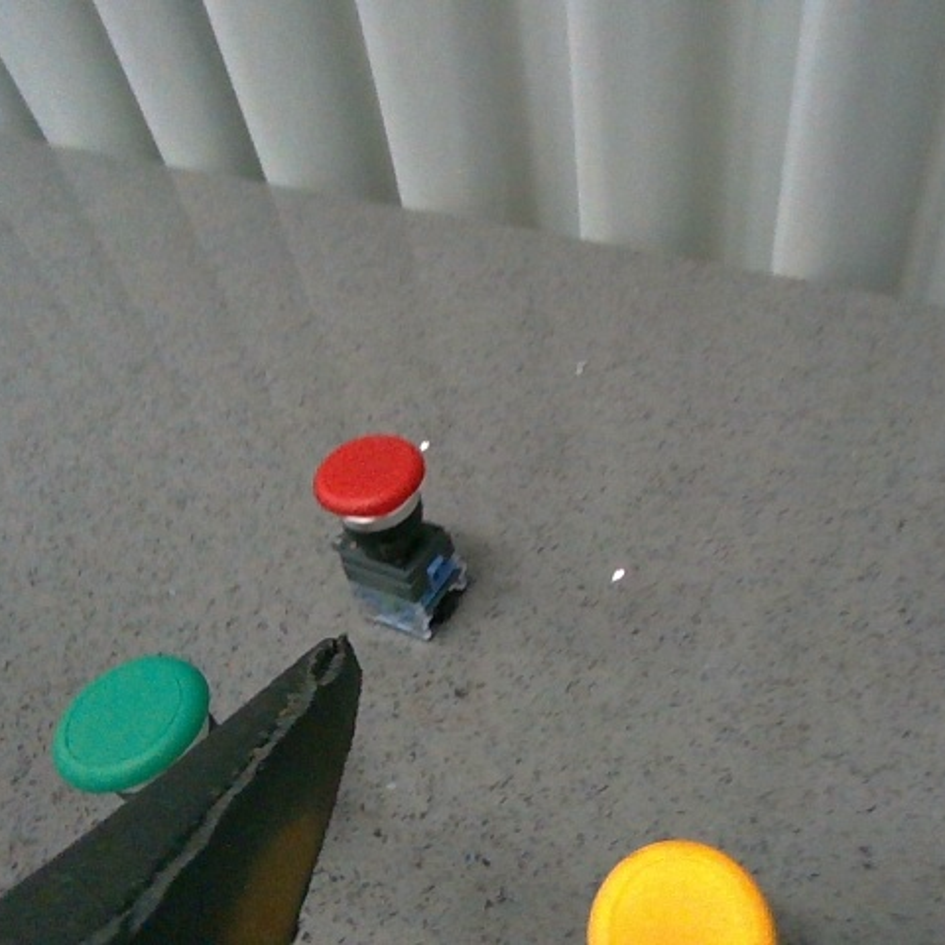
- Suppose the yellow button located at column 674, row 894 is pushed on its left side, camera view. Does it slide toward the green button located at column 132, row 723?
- No.
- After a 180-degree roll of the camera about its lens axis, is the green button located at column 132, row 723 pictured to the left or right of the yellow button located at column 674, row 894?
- Right.
